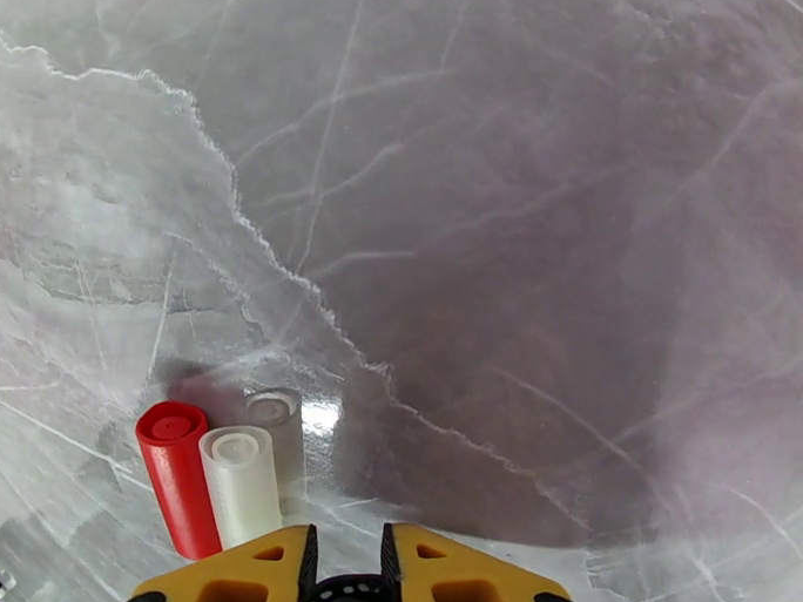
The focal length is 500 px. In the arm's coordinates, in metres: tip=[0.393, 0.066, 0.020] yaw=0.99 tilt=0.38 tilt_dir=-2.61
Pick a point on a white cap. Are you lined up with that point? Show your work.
White cap: at (237, 454)
Where the gripper would land: (373, 510)
Gap right in the image ≈ -0.027 m
Gap up in the image ≈ 0.015 m
Image right, in the arm's axes = (cos(yaw), sin(yaw)) = (cos(0.99), sin(0.99)) = (0.549, 0.836)
Image up, in the arm's axes = (-sin(yaw), cos(yaw)) = (-0.836, 0.549)
Move = gap right · image right + gap up · image up = -0.027 · (0.549, 0.836) + 0.015 · (-0.836, 0.549) = (-0.027, -0.014) m
Target = tip + move = (0.393, 0.066) + (-0.027, -0.014) = (0.366, 0.052) m
Length of the move = √((-0.027)² + (-0.014)²) = 0.030 m
Lined up (within 0.02 m)? 0.030 ≥ 0.02, so no
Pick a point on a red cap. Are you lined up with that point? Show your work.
Red cap: at (171, 426)
Where the gripper would land: (373, 510)
Gap right in the image ≈ -0.044 m
Gap up in the image ≈ 0.016 m
Image right, in the arm's axes = (cos(yaw), sin(yaw)) = (cos(0.99), sin(0.99)) = (0.549, 0.836)
Image up, in the arm's axes = (-sin(yaw), cos(yaw)) = (-0.836, 0.549)
Move = gap right · image right + gap up · image up = -0.044 · (0.549, 0.836) + 0.016 · (-0.836, 0.549) = (-0.038, -0.028) m
Target = tip + move = (0.393, 0.066) + (-0.038, -0.028) = (0.355, 0.038) m
Length of the move = √((-0.038)² + (-0.028)²) = 0.047 m
Lined up (within 0.02 m)? 0.047 ≥ 0.02, so no
